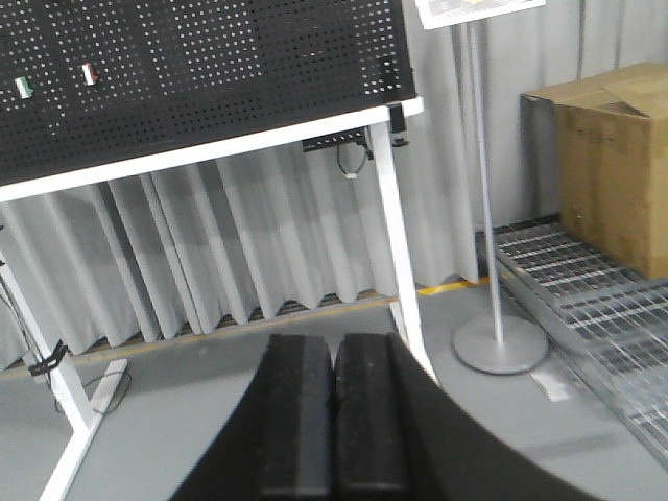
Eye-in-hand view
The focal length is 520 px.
Is pixel 467,193 set back farther from the camera than pixel 538,434? Answer in JSON.

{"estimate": true}

am i right that pixel 415,214 is further from camera than pixel 466,368
Answer in JSON.

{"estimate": true}

Guess how far pixel 165,201 is from the lens. I need it in feet. Answer in JSON.

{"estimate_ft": 5.9}

Depth reading at pixel 37,430? I need it in feet. Answer in JSON.

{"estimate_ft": 5.5}

distance from camera to pixel 25,416? I need it in feet. Answer in JSON.

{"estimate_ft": 5.8}

